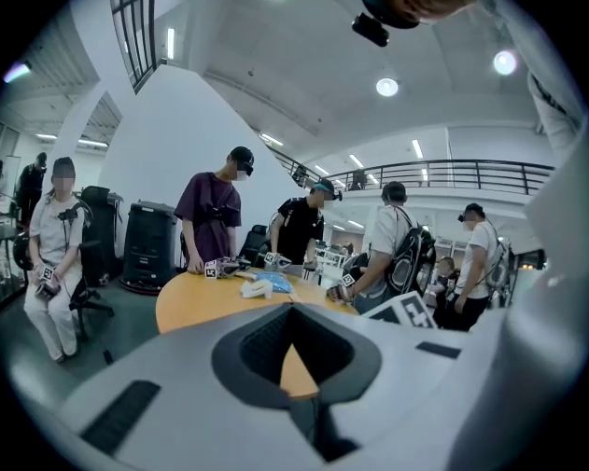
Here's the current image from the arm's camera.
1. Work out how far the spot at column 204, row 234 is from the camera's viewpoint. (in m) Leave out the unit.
0.83
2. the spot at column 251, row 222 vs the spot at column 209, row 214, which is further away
spot at column 251, row 222
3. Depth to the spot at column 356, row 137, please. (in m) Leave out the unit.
4.49
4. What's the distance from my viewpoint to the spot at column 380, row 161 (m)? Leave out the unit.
5.12
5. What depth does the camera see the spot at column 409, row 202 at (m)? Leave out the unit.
3.10
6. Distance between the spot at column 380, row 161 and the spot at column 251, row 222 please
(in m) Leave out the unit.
5.97
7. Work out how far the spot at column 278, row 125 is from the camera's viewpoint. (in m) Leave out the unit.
5.11
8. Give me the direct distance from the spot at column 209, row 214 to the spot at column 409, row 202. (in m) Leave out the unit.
4.33
